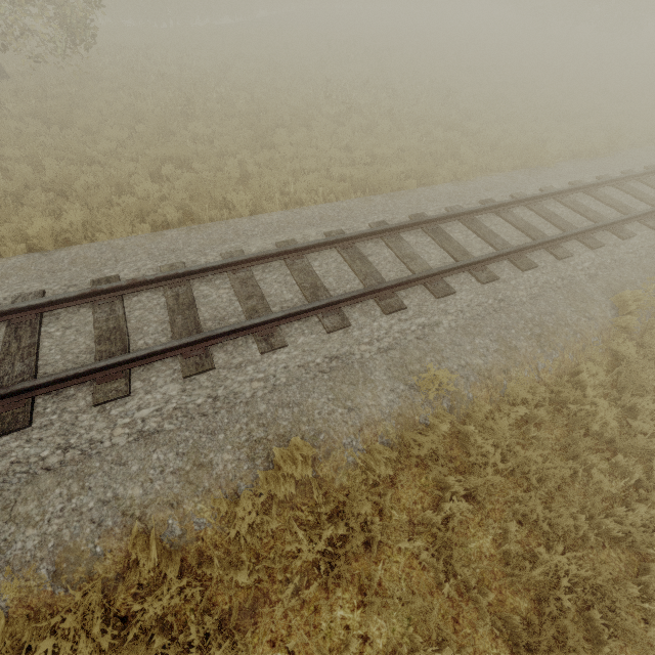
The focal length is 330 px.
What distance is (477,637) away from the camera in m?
3.50

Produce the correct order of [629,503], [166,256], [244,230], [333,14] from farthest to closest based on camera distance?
[333,14]
[244,230]
[166,256]
[629,503]

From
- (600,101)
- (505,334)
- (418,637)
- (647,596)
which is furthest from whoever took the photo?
(600,101)

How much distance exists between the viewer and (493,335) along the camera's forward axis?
5.60m

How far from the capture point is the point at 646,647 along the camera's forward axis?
3.29 m

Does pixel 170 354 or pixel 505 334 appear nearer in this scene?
pixel 170 354

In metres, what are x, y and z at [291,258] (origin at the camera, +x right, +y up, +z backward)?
(-0.69, 1.31, -6.22)

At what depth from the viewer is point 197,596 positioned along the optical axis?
133 inches

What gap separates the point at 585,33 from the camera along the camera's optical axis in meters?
34.6

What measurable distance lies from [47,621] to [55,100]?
47.9 ft

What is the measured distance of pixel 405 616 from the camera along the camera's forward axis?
357 centimetres

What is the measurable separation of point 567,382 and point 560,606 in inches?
117

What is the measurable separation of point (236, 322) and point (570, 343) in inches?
226

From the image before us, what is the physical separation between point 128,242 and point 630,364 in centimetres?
970

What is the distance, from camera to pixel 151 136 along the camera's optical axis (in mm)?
9922

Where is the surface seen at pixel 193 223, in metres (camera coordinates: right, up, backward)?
(-3.26, 2.53, -7.99)

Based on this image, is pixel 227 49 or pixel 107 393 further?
pixel 227 49

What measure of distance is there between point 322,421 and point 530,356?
3696 millimetres

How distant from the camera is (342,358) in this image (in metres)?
4.99

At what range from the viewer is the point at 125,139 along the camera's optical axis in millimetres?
9977

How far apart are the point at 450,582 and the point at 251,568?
223 centimetres

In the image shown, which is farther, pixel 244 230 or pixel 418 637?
pixel 244 230
